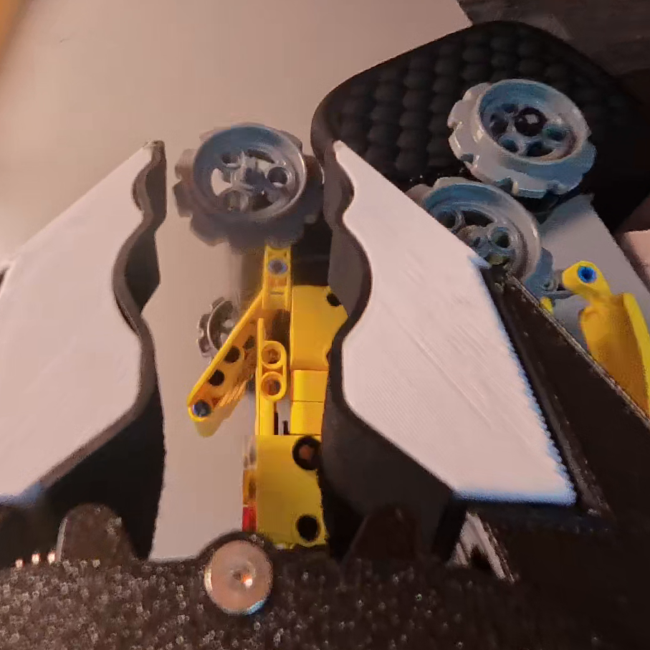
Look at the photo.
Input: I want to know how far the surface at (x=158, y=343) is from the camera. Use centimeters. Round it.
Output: 26 cm.
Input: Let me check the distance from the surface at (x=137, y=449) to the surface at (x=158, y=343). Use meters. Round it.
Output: 0.20 m.
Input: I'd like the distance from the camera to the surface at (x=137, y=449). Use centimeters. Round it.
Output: 7 cm.
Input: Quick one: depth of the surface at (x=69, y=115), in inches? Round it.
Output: 12 in.
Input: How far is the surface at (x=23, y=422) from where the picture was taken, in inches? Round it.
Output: 3 in.
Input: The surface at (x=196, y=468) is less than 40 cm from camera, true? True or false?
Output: True.
